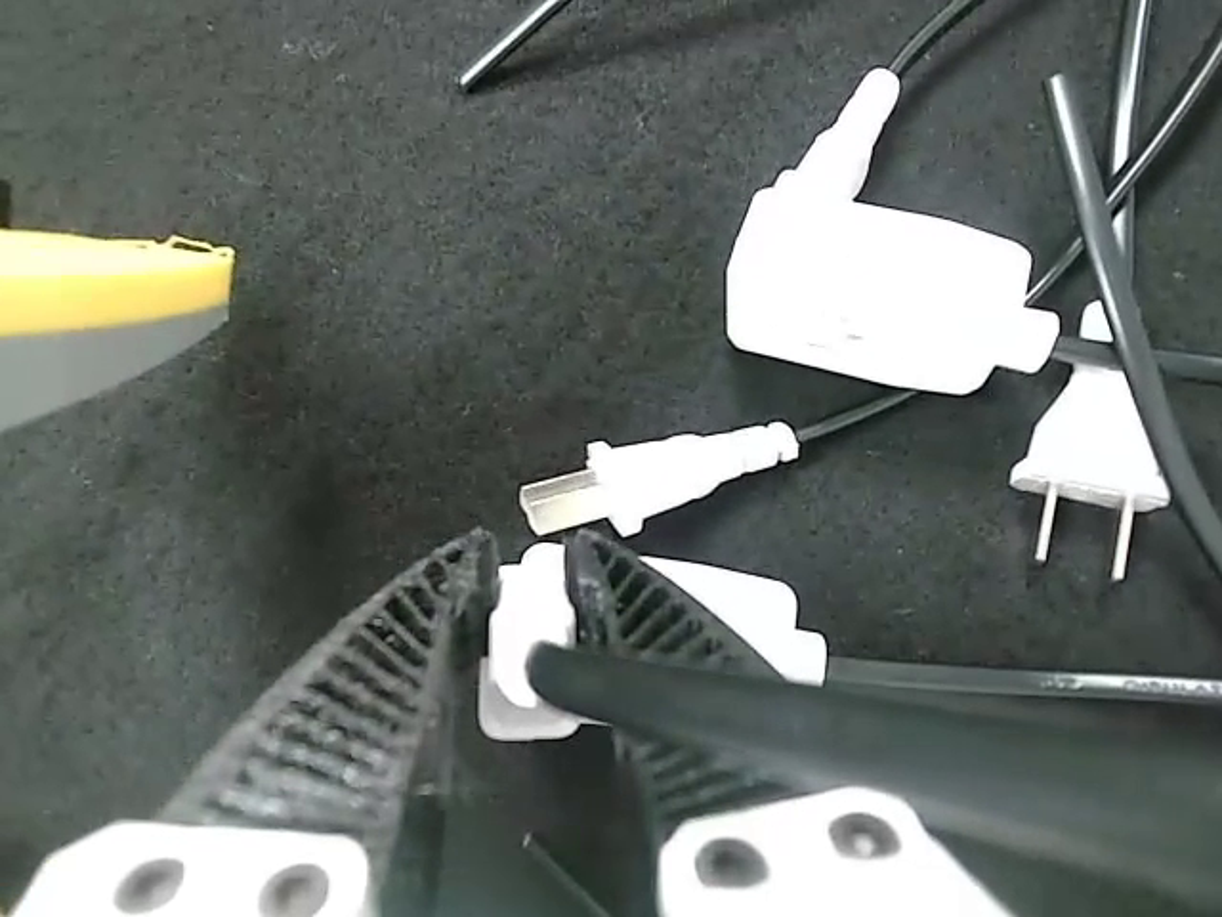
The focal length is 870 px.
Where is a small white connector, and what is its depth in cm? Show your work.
Position in the image: (659, 478)
Edge pixels: (520, 499), (755, 473)
Size in pixels = sqrt((755 - 520)**2 + (499 - 473)**2) = 236 px
True size ~ 4.7 cm
Depth = focal length * true size / size in pixels = 870 * 4.7 / 236 = 17.3 cm
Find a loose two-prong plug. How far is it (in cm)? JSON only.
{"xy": [1093, 459], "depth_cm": 15.2}
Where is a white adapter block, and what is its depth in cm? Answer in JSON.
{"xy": [879, 297], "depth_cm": 14.7}
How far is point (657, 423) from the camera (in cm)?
17.6
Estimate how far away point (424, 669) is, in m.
0.10
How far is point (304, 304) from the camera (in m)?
0.20
